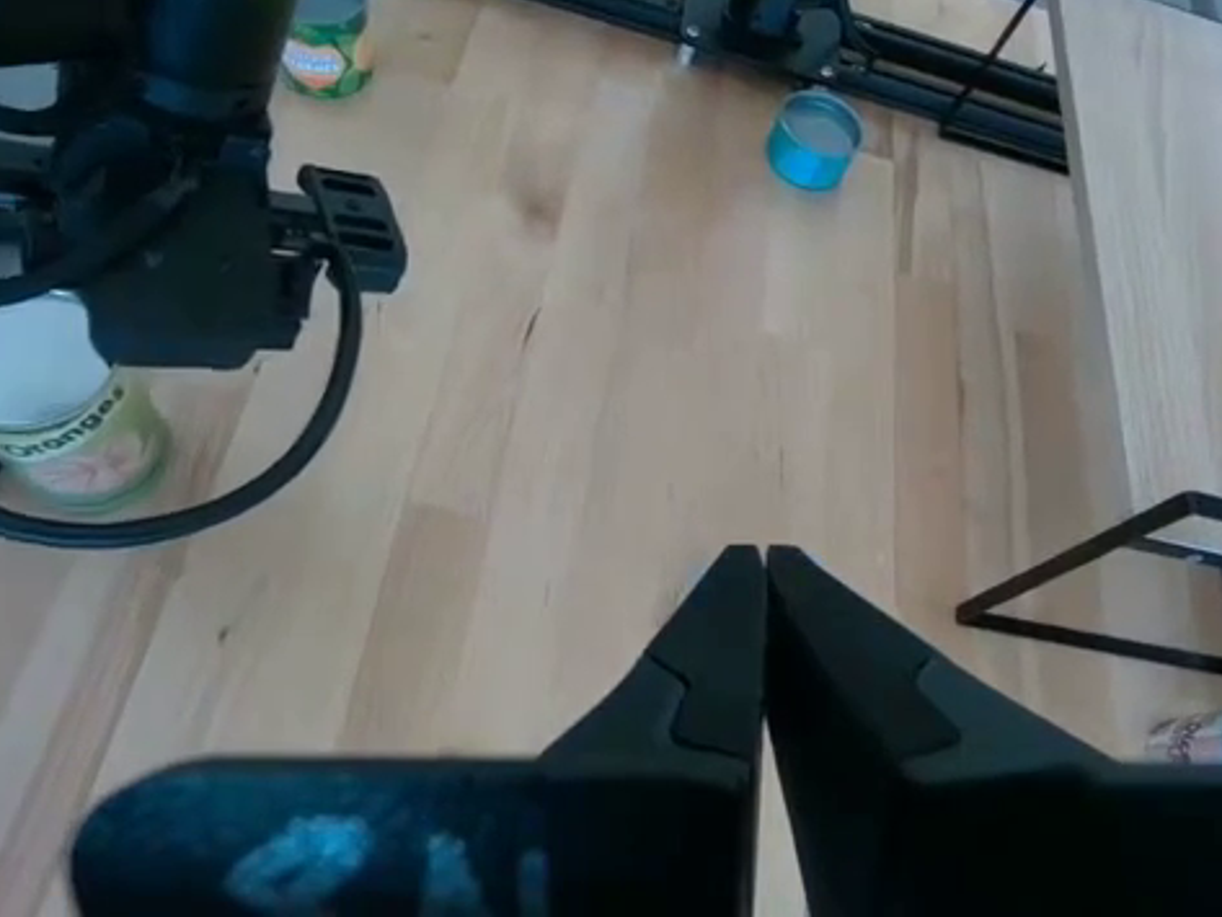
Q: If the image were flipped left-to-right, on which side of the green can at (60, 417) would the teal can at (815, 138) be, left or right?
A. right
B. left
A: B. left
Q: If the green can at (60, 417) and the teal can at (815, 138) were packed in a box in reverse order from how the photo shows them, which side would the teal can at (815, 138) be on, left or right?
A. right
B. left
A: B. left
Q: Which of the green can at (60, 417) or the teal can at (815, 138) survives longer if the picture is cropped downward from its top?
A. the teal can
B. the green can
A: B. the green can
